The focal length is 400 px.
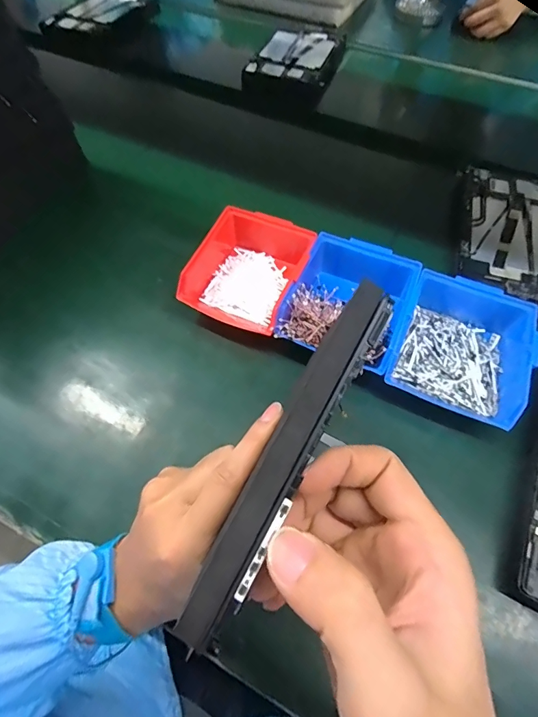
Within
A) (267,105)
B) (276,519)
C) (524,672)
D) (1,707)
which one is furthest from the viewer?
(267,105)

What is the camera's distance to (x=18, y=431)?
1.361 feet

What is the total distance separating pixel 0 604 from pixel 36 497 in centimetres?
12.9

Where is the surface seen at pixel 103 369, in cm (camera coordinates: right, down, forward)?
(-17.8, 1.0, 44.0)

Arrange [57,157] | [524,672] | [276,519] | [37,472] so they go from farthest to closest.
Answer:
[57,157]
[37,472]
[524,672]
[276,519]

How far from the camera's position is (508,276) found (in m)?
0.484

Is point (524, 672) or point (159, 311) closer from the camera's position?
point (524, 672)

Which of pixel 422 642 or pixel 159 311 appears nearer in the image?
pixel 422 642

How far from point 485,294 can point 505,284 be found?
8.6cm

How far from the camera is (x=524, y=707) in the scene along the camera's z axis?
1.054 ft

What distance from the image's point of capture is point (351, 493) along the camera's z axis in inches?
7.57

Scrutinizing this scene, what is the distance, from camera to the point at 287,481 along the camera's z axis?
0.157 meters

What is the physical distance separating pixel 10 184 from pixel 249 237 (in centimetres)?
31.7

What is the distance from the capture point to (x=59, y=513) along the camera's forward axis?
39.1 cm

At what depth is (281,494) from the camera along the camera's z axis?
0.514ft

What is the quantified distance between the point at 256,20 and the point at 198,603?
1160mm

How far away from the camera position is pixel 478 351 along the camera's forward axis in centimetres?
43.3

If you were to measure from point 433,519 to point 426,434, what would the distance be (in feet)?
0.906

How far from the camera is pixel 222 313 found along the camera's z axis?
18.31 inches

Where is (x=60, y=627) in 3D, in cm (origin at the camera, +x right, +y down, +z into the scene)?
(-12.8, 16.4, 27.1)

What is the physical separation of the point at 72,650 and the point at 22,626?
0.112 ft

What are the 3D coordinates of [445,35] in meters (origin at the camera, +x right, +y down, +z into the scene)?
(0.414, -0.758, 0.862)

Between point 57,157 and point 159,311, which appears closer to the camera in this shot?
point 159,311
